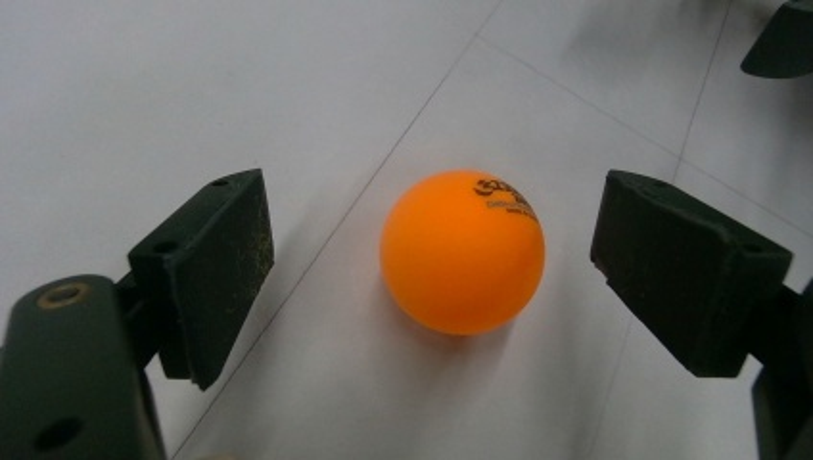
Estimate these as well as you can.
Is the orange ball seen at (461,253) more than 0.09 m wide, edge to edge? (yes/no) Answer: no
